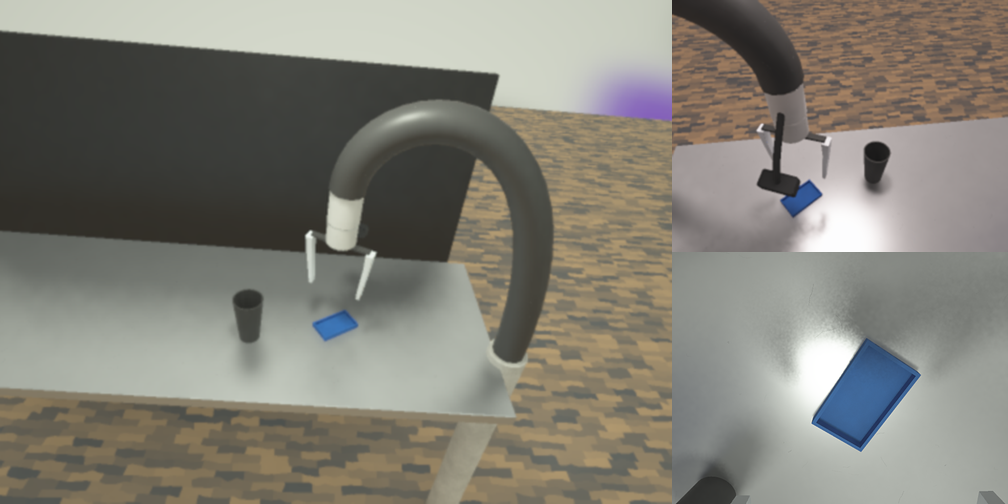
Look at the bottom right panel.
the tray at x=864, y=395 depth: 22.9 cm
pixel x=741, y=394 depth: 23.4 cm
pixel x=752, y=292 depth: 20.6 cm
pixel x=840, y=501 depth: 27.1 cm
